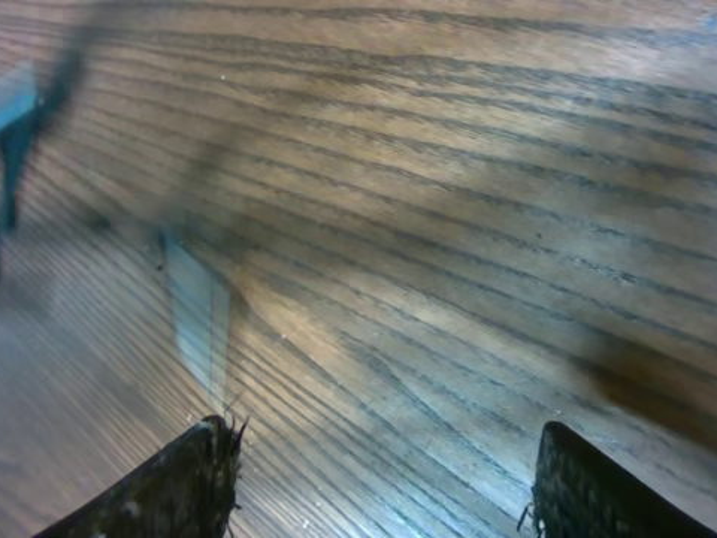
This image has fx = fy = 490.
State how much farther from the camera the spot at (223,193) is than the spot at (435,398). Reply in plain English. 3.6 cm more distance.
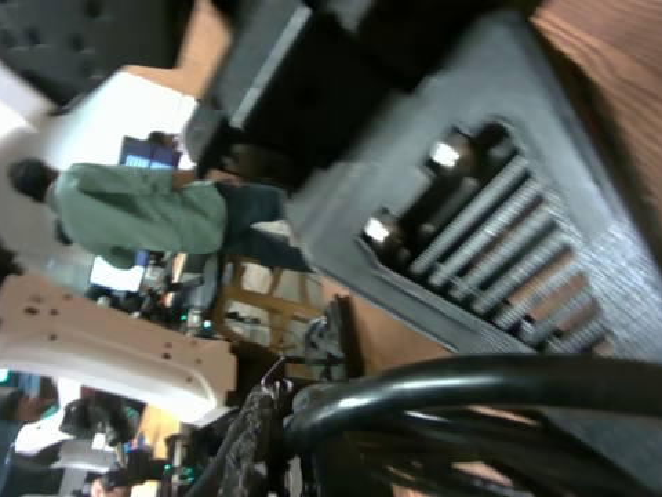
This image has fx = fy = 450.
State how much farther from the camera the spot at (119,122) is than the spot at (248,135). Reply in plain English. 307.9 cm more distance.
